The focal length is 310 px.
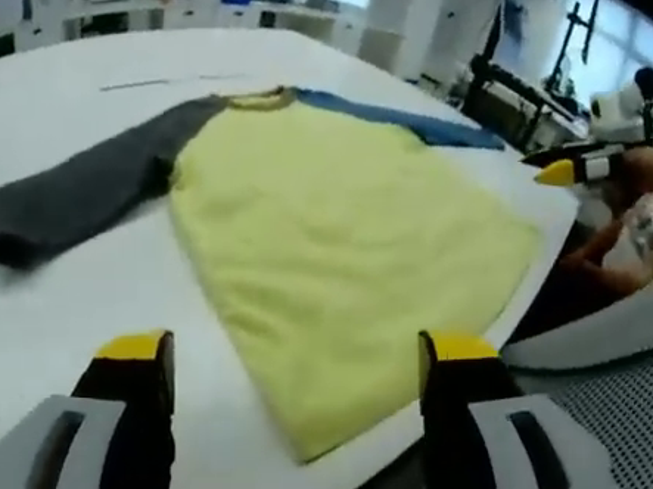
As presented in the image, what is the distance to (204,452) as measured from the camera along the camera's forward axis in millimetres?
124

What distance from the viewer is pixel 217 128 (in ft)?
1.099

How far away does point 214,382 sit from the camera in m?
0.154

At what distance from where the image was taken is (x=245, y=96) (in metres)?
0.422

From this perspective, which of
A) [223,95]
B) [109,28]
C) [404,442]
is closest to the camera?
[404,442]

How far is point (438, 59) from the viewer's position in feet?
12.671

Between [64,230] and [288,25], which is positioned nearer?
[64,230]

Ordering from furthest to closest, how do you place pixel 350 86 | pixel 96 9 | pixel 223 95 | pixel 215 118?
pixel 96 9 → pixel 350 86 → pixel 223 95 → pixel 215 118

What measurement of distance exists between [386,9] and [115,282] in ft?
14.883

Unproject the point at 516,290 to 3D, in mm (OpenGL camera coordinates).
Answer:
(183, -50, -259)

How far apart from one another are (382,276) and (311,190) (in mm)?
109

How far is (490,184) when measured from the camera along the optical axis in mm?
409

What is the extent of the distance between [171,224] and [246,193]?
0.073 meters

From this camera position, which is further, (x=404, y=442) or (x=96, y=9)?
(x=96, y=9)

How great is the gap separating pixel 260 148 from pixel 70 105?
0.321m

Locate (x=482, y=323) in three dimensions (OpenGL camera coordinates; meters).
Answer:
(0.125, -0.066, -0.223)

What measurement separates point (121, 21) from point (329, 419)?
483.4 centimetres

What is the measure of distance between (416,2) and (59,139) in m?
4.311

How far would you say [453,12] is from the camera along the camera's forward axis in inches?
132.07

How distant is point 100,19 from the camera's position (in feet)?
8.367

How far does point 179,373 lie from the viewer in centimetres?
15.0

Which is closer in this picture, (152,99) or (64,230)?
(64,230)

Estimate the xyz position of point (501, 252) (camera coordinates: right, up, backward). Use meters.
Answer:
(0.186, -0.014, -0.295)
